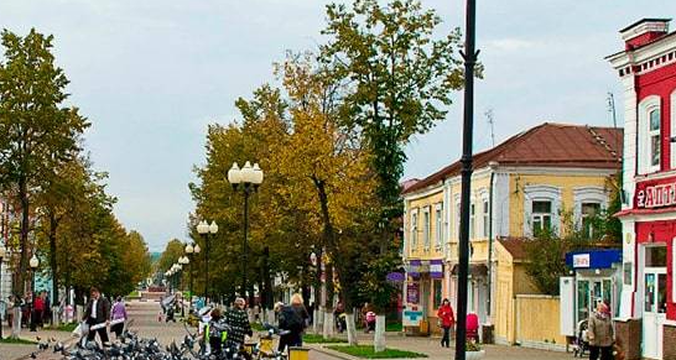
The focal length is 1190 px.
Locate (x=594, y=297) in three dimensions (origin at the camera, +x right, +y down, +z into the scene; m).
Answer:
(7.78, 3.60, 37.89)

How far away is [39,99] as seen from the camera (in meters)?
43.0

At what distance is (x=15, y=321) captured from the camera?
4095 centimetres

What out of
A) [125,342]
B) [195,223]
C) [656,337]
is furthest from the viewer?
[195,223]

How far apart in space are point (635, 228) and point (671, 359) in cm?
407

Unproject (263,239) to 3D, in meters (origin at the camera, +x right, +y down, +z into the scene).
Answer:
(-2.97, 2.35, 47.10)

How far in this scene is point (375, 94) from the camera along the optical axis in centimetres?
4259

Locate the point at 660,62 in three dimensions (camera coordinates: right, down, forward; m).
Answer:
(8.13, -3.00, 31.67)

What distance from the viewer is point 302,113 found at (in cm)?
3959

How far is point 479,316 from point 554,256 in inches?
213

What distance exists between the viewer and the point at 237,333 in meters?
22.0

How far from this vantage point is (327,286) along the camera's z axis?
54.1 meters

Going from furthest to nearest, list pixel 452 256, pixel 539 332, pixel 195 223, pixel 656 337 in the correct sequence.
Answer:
1. pixel 195 223
2. pixel 452 256
3. pixel 539 332
4. pixel 656 337

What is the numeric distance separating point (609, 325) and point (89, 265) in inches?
1636

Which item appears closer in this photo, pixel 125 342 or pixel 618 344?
pixel 125 342

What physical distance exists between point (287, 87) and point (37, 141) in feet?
31.2

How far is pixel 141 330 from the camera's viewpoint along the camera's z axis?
53.9 meters

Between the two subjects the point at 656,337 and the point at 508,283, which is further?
the point at 508,283

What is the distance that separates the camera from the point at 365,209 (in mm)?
45386

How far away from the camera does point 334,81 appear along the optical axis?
4312cm

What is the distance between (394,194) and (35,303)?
15.5m

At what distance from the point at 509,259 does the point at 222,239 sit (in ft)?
64.5

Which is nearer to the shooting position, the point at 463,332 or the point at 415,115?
the point at 463,332
